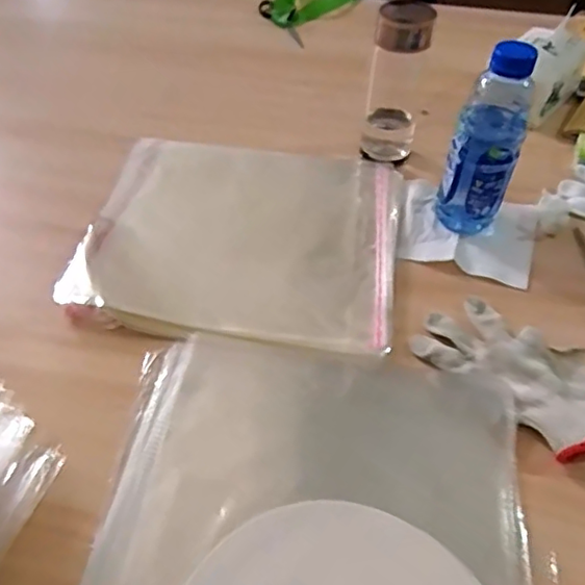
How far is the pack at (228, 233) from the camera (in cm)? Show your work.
Edges: (58, 281), (392, 314)
Actual span ≈ 38.7 cm
Span in pixels = √((392 − 58)² + (314 − 281)²) = 336 px
Focal length ≈ 600 px
Distance = focal length × actual span / span in pixels = 600 × 38.7 / 336 = 69.1 cm
